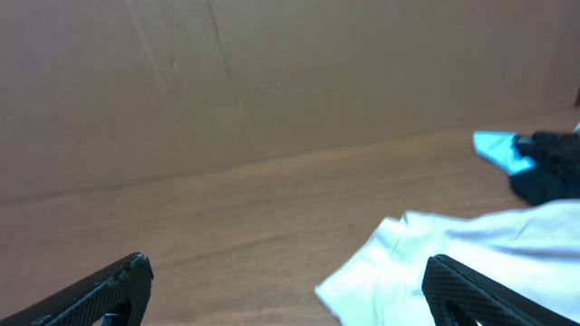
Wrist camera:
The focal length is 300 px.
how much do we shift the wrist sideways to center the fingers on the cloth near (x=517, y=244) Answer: right by 9.2 inches
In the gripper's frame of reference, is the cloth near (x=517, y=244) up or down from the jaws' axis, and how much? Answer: down by 5.1 inches
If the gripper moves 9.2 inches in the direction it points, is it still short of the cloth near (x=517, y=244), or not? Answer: nope
